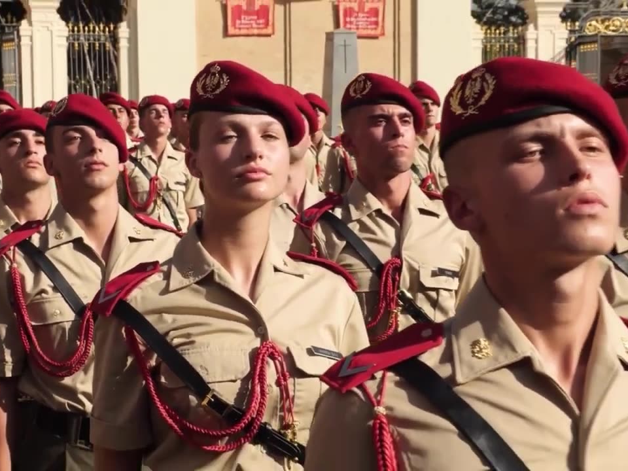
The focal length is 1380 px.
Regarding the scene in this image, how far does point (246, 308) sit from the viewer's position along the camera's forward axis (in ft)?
12.1

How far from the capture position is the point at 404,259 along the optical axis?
215 inches

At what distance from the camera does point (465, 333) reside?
8.31 ft

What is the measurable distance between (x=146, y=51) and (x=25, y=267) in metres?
21.6

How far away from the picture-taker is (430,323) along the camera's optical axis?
2721 mm

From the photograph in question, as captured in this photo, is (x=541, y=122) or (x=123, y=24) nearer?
(x=541, y=122)

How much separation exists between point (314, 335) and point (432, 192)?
249 centimetres

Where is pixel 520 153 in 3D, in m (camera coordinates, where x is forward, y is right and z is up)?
(2.45, 0.36, 0.15)

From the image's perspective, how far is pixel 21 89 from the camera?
83.7ft

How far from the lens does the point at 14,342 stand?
4787mm

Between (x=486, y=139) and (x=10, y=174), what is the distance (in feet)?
13.0

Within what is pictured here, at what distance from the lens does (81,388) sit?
467 centimetres

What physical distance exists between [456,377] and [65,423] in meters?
2.51

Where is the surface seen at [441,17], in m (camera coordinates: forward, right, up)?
(27.85, 2.56, 4.37)

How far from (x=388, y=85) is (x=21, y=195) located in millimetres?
1703

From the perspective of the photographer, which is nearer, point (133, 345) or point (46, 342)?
point (133, 345)

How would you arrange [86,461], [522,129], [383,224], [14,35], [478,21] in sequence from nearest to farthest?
[522,129] < [86,461] < [383,224] < [14,35] < [478,21]

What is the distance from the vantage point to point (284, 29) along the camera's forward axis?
90.4 ft

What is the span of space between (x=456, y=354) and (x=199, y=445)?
1221 mm

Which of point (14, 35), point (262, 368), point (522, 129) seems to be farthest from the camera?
point (14, 35)

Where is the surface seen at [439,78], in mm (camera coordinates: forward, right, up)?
(27656, 2501, 3129)

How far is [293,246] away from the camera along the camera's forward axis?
580 centimetres

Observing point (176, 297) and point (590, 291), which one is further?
point (176, 297)
